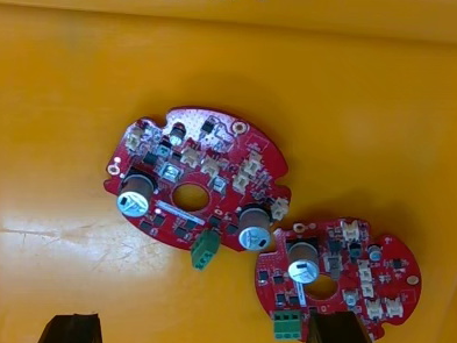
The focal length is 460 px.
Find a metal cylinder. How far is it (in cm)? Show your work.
Pixel: (302, 261)
Edges: (303, 242), (303, 283)
Apparent size = 283 - 242 = 41 px
Real size ≈ 2.1 cm
Distance from the camera = focal length × real size / apparent size = 460 × 2.1 / 41 = 23.6 cm
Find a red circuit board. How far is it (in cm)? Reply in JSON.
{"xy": [215, 152], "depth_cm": 22.4}
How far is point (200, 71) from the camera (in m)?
0.222
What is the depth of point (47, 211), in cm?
25.2
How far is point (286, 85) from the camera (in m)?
0.224
